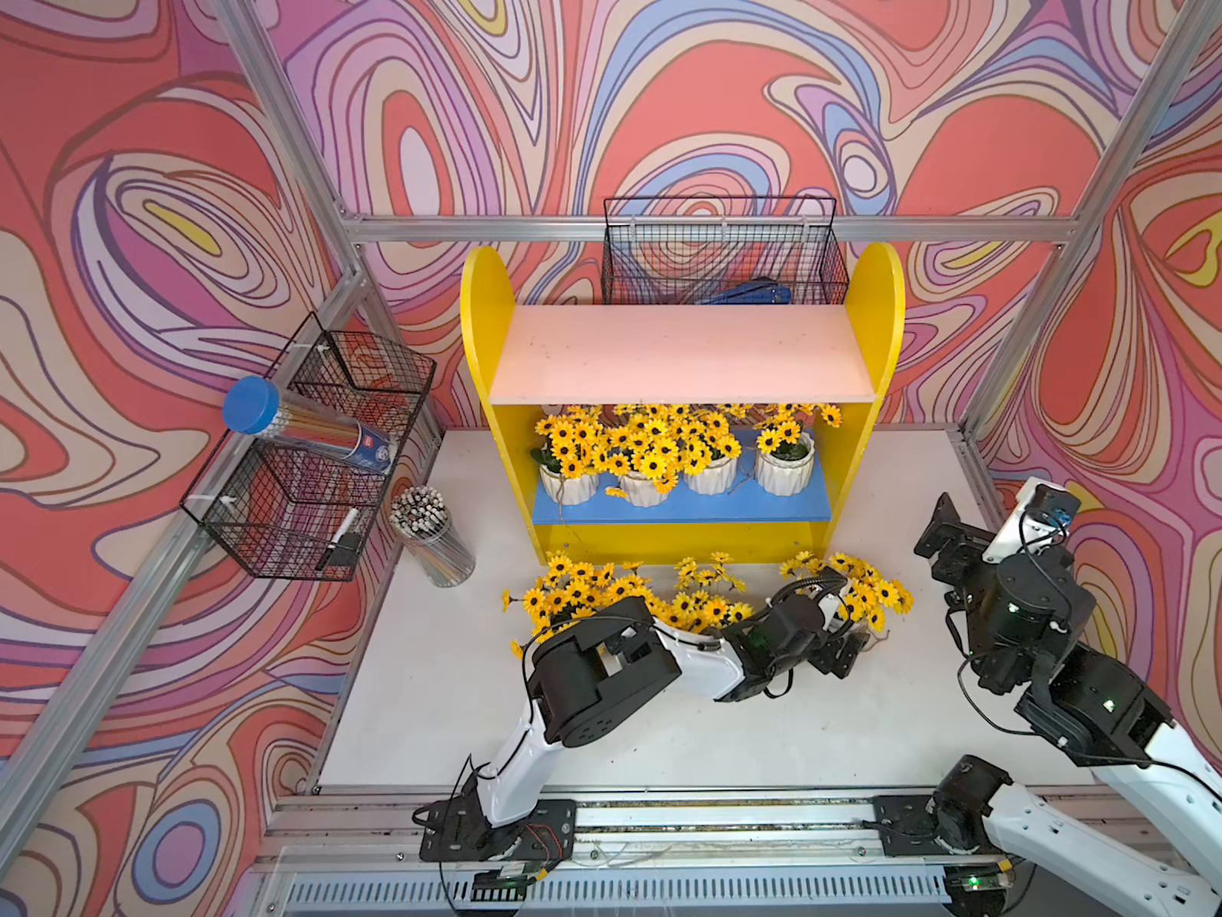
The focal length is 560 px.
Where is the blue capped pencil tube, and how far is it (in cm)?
(254, 406), 63.4 cm
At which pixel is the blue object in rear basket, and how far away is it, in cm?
(762, 292), 90.4 cm
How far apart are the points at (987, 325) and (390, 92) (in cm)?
106.9
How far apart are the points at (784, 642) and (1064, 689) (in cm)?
30.8
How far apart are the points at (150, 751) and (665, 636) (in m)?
0.562
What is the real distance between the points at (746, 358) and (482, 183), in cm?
51.8
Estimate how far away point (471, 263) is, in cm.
65.6
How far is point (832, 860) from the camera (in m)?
0.732
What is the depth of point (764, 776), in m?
0.795
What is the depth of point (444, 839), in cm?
73.1
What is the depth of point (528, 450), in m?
0.852
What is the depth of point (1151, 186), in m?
0.797
